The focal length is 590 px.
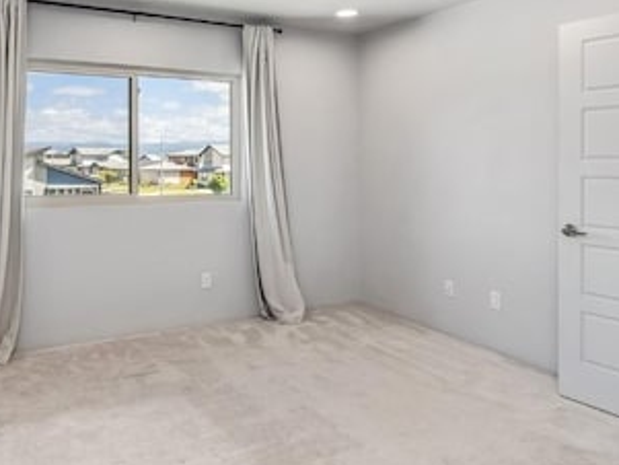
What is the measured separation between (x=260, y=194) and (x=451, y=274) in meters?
1.54

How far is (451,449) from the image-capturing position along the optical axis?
2843 millimetres

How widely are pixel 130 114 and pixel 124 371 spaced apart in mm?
1843

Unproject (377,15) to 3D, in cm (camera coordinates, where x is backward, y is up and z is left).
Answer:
(-448, 168, -51)

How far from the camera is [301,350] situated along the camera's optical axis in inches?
162

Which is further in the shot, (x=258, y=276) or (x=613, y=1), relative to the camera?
(x=258, y=276)

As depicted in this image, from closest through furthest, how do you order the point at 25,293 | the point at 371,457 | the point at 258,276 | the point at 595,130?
the point at 371,457, the point at 595,130, the point at 25,293, the point at 258,276

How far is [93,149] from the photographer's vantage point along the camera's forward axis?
4.14m

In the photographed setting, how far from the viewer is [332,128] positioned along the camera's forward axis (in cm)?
515

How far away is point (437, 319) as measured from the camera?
15.5ft

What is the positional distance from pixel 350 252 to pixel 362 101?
4.37ft

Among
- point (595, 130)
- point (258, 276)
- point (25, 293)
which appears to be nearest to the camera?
point (595, 130)

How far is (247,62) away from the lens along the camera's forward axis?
452cm

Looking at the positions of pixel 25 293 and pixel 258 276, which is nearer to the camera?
pixel 25 293

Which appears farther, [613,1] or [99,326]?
[99,326]

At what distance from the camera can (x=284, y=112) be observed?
4883 mm

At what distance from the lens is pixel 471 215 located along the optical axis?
173 inches

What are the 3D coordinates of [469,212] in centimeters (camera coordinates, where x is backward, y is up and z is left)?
(-440, 16, -111)

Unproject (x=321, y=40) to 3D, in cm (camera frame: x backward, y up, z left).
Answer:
(-500, 167, -9)

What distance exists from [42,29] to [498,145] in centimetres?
320

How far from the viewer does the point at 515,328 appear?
4.14 m

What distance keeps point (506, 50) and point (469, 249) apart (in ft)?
4.59

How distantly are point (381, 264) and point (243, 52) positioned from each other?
2.13 meters
